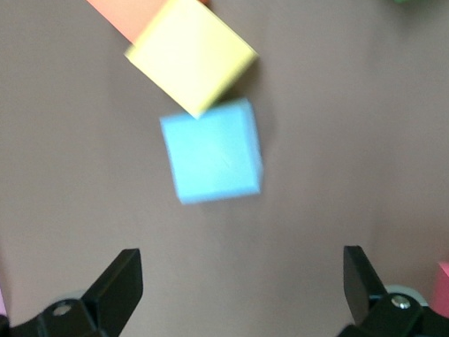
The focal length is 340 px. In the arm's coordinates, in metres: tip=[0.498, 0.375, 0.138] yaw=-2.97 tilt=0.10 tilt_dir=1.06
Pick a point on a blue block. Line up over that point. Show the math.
Blue block: pixel (213, 149)
Going straight down, the gripper lands at: (256, 188)
Gap right in the image ≈ -0.031 m
Gap up in the image ≈ 0.029 m
Image right, in the arm's axes = (cos(yaw), sin(yaw)) = (cos(-2.97), sin(-2.97)) = (-0.985, -0.171)
Image up, in the arm's axes = (-sin(yaw), cos(yaw)) = (0.171, -0.985)
Move = gap right * image right + gap up * image up = -0.031 * (-0.985, -0.171) + 0.029 * (0.171, -0.985) = (0.035, -0.023) m
Target = tip + move = (0.498, 0.375) + (0.035, -0.023) = (0.533, 0.352) m
Length of the move = sqrt(0.035^2 + (-0.023)^2) = 0.042 m
Already lined up (within 0.02 m)? 0.042 >= 0.02, so no
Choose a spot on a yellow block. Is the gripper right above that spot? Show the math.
Yellow block: pixel (187, 50)
Going straight down, the gripper lands at: (256, 188)
Gap right in the image ≈ -0.044 m
Gap up in the image ≈ 0.096 m
Image right, in the arm's axes = (cos(yaw), sin(yaw)) = (cos(-2.97), sin(-2.97)) = (-0.985, -0.171)
Image up, in the arm's axes = (-sin(yaw), cos(yaw)) = (0.171, -0.985)
Move = gap right * image right + gap up * image up = -0.044 * (-0.985, -0.171) + 0.096 * (0.171, -0.985) = (0.060, -0.087) m
Target = tip + move = (0.498, 0.375) + (0.060, -0.087) = (0.558, 0.288) m
Length of the move = sqrt(0.060^2 + (-0.087)^2) = 0.106 m
Lined up (within 0.02 m)? 0.106 >= 0.02, so no
